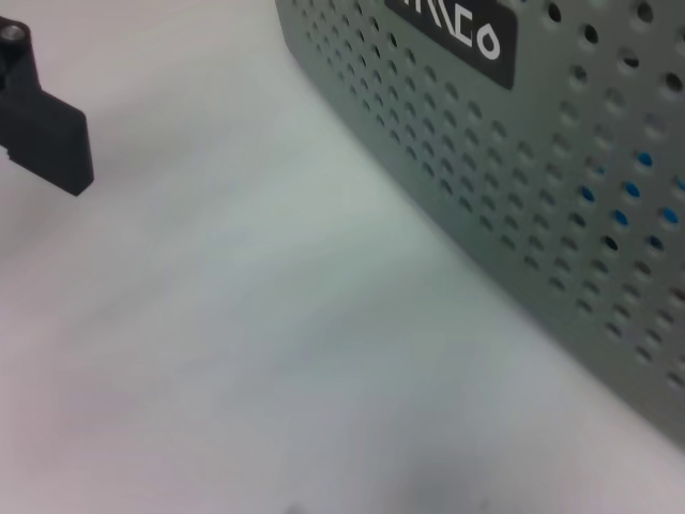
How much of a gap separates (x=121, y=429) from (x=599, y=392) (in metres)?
0.157

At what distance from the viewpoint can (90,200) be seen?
0.279m

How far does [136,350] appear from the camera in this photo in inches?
9.27

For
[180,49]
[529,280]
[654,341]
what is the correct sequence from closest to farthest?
[654,341] → [529,280] → [180,49]

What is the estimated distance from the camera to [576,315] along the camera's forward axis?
0.627 ft

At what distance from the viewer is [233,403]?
0.220 m

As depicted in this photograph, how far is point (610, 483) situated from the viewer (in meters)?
0.194

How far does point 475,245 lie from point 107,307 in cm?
13.9

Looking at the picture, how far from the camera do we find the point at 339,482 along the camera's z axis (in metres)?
0.202

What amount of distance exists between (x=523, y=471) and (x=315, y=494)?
64mm

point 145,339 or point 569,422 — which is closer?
point 569,422

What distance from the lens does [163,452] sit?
21.3 cm

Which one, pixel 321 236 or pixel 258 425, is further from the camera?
pixel 321 236

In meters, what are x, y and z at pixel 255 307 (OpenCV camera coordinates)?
(-0.035, 0.017, 0.240)

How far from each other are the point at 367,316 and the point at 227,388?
5.5 cm

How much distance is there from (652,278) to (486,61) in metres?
0.066

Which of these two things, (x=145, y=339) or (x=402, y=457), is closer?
(x=402, y=457)

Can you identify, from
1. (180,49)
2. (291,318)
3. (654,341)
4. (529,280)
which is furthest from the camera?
(180,49)

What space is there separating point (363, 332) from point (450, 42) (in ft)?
0.342

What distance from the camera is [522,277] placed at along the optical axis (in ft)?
0.674

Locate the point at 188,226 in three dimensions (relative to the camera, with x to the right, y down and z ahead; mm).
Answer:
(-65, -14, 266)

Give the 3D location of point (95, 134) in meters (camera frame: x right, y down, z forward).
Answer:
(-0.117, -0.058, 0.303)

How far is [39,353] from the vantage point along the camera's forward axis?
0.239 m
